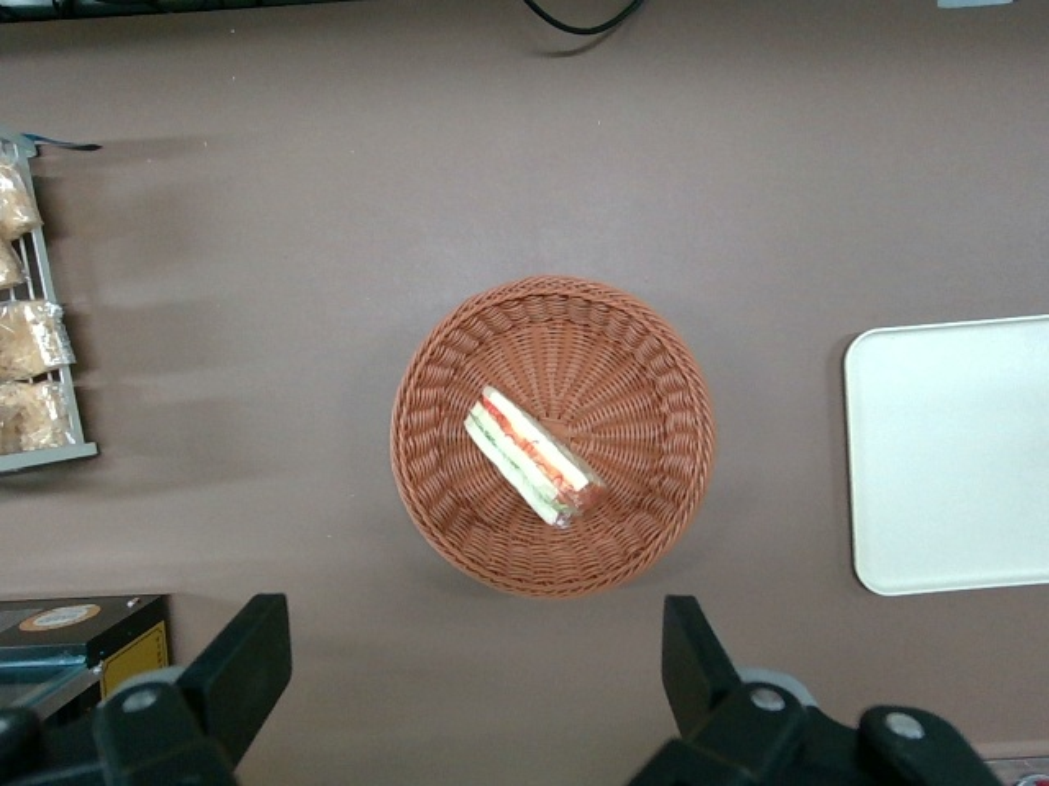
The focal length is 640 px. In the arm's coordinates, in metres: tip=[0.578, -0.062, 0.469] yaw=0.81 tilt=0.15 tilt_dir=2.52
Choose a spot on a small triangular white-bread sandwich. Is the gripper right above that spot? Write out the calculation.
Small triangular white-bread sandwich: pixel (530, 452)
Going straight down, the gripper lands at: (521, 453)
Gap right in the image ≈ 0.007 m
Gap up in the image ≈ 0.001 m
Image right, in the arm's axes = (cos(yaw), sin(yaw)) = (cos(0.81), sin(0.81)) = (0.689, 0.724)
Image up, in the arm's axes = (-sin(yaw), cos(yaw)) = (-0.724, 0.689)
Move = gap right × image right + gap up × image up = 0.007 × (0.689, 0.724) + 0.001 × (-0.724, 0.689) = (0.004, 0.006) m
New position = tip + move = (0.578, -0.062) + (0.004, 0.006) = (0.582, -0.056) m
Length of the move = √(0.004² + 0.006²) = 0.007 m
Lined up (within 0.02 m)? 0.007 < 0.02, so yes
